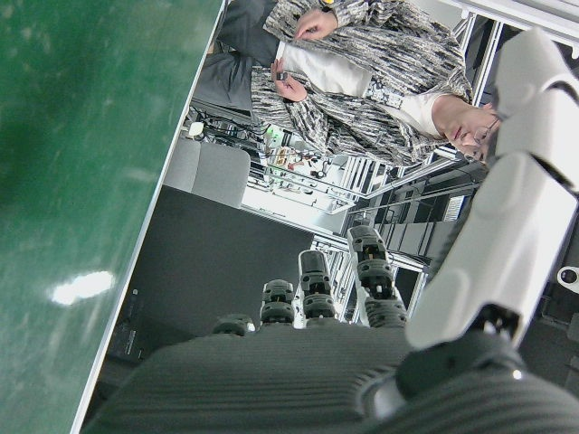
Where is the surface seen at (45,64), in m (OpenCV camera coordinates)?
(-0.072, -0.046, 0.123)

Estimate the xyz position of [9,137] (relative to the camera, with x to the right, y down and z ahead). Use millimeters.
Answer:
(-80, -24, 119)

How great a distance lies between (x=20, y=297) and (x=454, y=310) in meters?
0.150

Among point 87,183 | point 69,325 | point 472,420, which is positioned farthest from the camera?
point 69,325

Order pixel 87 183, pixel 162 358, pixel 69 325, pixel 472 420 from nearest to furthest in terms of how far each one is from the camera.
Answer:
1. pixel 472 420
2. pixel 162 358
3. pixel 87 183
4. pixel 69 325

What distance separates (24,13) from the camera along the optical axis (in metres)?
0.108

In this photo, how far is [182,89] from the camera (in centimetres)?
24.4

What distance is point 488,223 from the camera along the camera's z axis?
0.243ft

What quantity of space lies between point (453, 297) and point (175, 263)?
0.629m

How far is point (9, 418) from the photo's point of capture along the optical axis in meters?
0.170

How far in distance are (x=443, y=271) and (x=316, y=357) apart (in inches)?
1.25

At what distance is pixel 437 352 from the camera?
0.238 feet

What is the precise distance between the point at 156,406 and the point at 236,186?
183.9cm

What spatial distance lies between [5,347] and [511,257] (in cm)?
16.7

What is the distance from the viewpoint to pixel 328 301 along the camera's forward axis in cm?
22.5

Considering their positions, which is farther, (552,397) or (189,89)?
(189,89)

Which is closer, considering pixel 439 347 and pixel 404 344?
pixel 439 347

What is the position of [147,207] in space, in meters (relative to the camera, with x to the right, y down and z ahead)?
(-0.087, -0.008, 0.253)

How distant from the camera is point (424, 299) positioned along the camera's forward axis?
0.259 ft

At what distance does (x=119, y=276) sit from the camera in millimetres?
244

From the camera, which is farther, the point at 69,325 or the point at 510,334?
the point at 69,325

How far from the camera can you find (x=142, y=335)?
0.668m

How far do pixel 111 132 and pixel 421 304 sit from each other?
0.500ft
